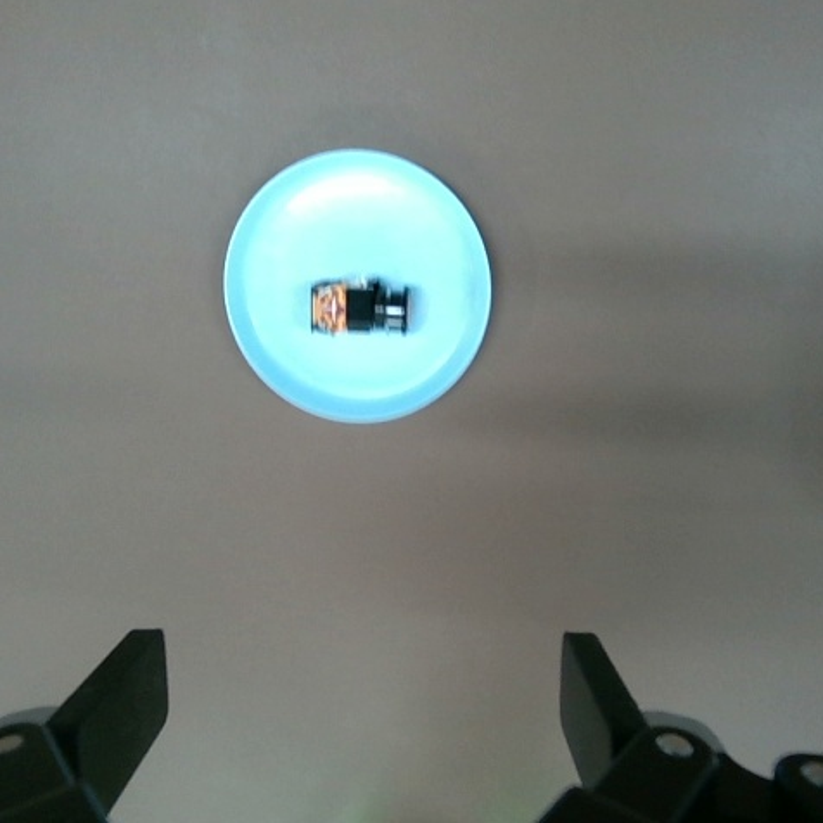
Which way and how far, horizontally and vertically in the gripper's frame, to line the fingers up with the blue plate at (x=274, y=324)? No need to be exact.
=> 9 cm to the left, 10 cm up
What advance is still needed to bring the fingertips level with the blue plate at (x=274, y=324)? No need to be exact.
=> roughly 33 cm
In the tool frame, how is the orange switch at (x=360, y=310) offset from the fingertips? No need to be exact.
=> 2 cm to the left, 11 cm up, 30 cm forward
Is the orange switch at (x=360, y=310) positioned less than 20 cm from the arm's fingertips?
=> no
